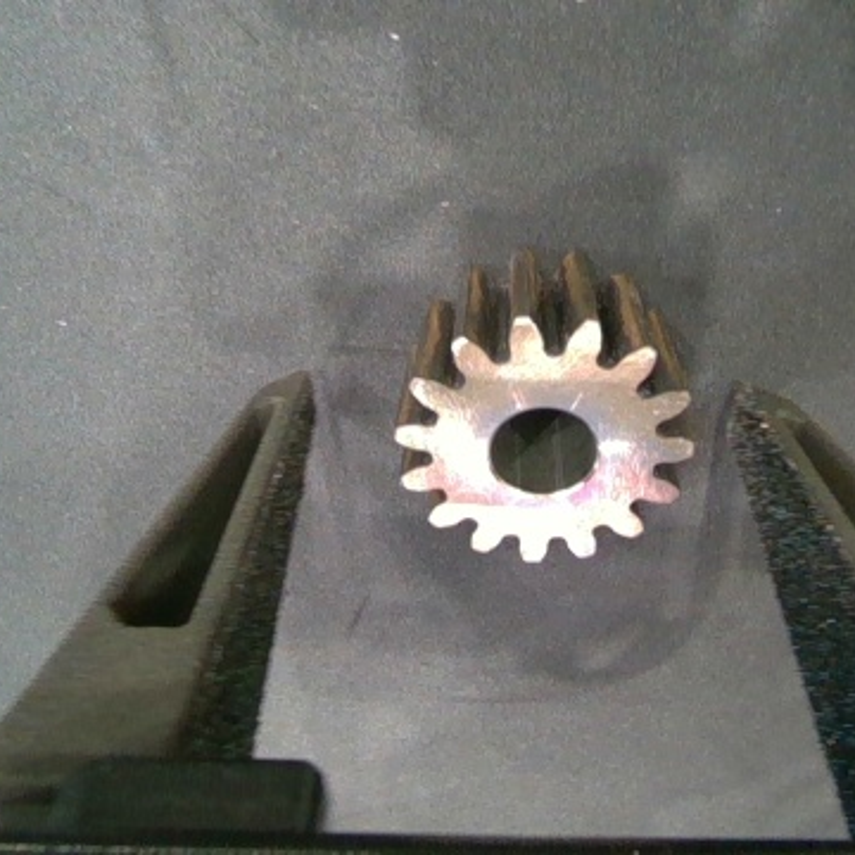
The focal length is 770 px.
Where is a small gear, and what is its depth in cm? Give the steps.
Position in the image: (571, 371)
Opposite edges: (401, 413), (690, 399)
Size in the image = sqrt((690 - 401)**2 + (413 - 399)**2) = 289 px
True size ~ 3.8 cm
Distance = focal length * true size / size in the image = 770 * 3.8 / 289 = 10.1 cm
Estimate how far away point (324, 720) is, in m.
0.188
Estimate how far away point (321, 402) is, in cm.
13.5
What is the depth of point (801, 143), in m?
0.107
